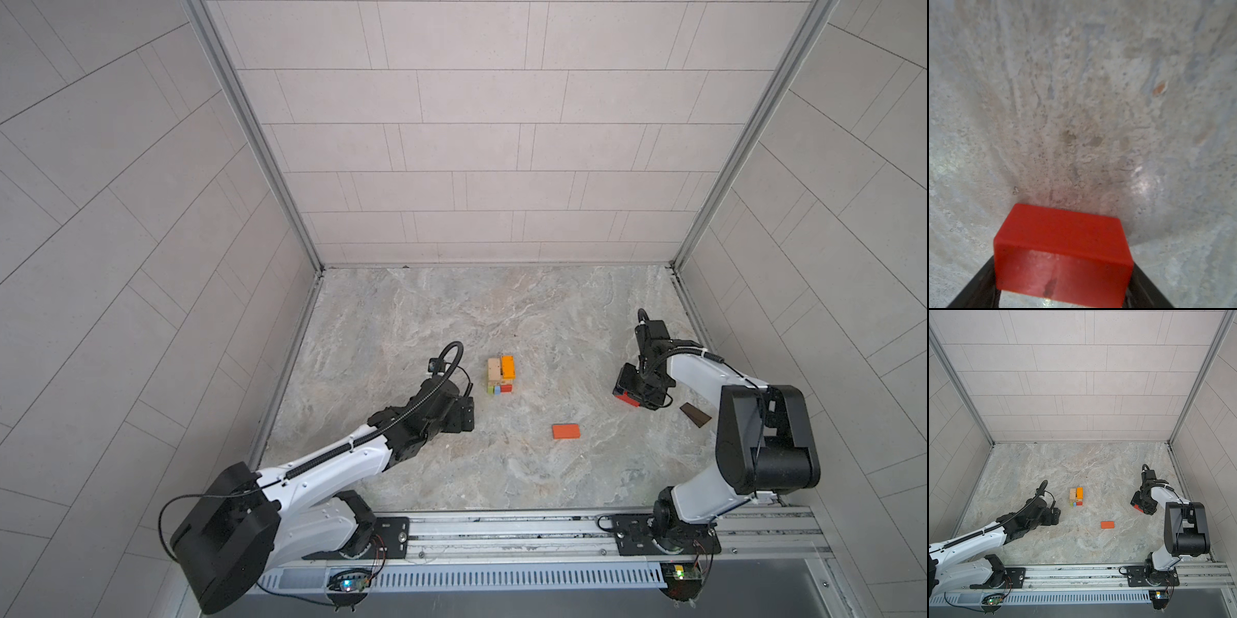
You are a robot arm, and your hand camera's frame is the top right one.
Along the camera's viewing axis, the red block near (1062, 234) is 8 centimeters out.
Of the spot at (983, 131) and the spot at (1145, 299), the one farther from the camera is the spot at (983, 131).
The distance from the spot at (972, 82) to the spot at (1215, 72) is 11 centimeters.
